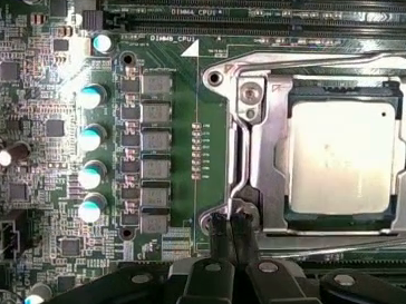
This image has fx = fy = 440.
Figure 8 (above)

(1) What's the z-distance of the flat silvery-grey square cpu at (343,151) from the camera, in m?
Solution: 0.162 m
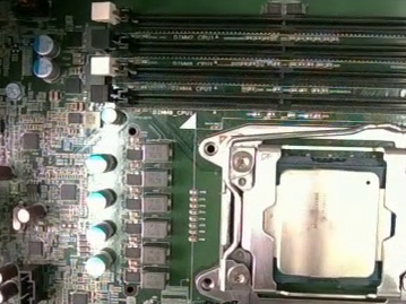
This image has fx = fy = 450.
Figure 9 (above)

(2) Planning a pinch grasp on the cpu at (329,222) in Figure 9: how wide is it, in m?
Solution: 0.041 m
